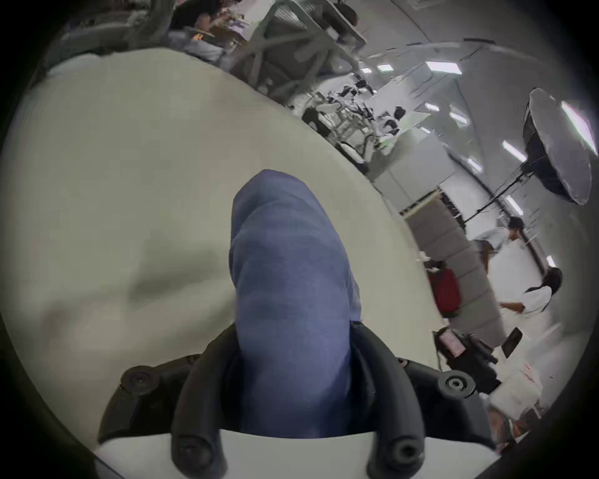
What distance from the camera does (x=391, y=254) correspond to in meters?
0.535

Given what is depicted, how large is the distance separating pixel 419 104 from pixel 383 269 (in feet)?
21.105

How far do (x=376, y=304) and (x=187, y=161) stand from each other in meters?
0.386

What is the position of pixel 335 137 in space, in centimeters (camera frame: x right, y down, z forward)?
(79.1, -225.6, 346.8)

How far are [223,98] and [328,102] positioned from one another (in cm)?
364.8

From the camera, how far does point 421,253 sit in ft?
3.303

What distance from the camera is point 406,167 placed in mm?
2726

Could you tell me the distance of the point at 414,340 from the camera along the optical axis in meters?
0.351

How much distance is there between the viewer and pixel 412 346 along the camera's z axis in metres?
0.324

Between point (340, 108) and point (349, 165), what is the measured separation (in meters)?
3.049

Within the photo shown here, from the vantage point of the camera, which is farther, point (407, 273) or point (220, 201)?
point (407, 273)

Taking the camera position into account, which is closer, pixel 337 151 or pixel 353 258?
pixel 353 258

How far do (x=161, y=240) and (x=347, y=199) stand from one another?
1.584 feet

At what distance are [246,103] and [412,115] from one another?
418.6 cm

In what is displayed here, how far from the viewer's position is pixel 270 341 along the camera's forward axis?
0.207 feet

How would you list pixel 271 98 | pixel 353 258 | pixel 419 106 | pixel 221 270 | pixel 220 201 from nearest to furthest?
pixel 221 270
pixel 220 201
pixel 353 258
pixel 271 98
pixel 419 106

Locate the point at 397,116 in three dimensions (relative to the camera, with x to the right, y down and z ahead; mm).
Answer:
(1613, -2056, 2190)

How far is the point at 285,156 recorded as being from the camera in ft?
1.280

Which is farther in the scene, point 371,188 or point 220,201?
point 371,188

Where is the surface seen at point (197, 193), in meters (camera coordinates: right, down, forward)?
(-0.116, -0.053, 0.176)

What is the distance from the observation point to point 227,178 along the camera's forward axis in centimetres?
22.3

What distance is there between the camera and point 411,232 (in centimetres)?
117.7

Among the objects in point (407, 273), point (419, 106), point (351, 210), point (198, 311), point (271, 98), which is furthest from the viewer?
point (419, 106)
